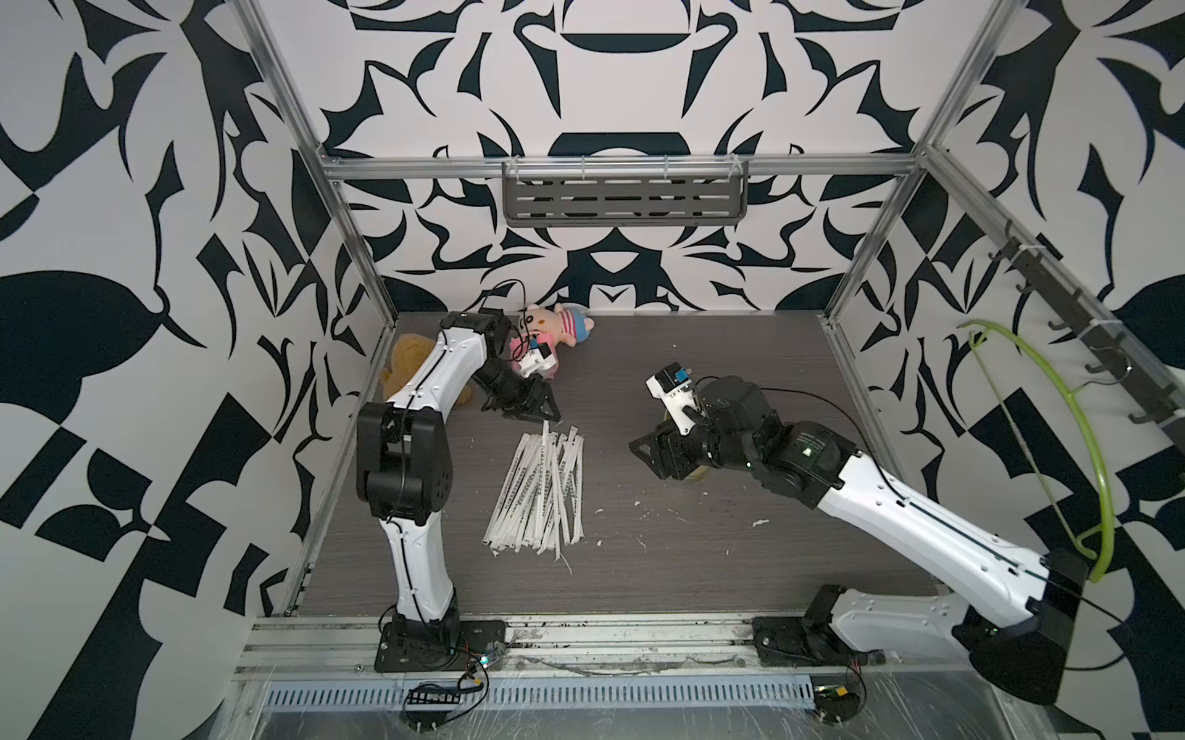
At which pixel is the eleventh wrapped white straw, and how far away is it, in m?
(577, 531), 0.866 m
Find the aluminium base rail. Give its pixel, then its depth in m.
(660, 647), 0.764 m
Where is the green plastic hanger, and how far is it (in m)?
(1082, 539), 0.614 m
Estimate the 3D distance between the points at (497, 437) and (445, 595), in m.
0.380
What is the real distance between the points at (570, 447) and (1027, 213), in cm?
86.6
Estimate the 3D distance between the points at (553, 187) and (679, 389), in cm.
55.0
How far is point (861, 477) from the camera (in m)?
0.479
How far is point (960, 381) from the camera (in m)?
0.867
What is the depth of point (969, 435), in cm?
83.7
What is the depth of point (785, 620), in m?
0.775
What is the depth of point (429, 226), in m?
1.071
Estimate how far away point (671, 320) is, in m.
1.251
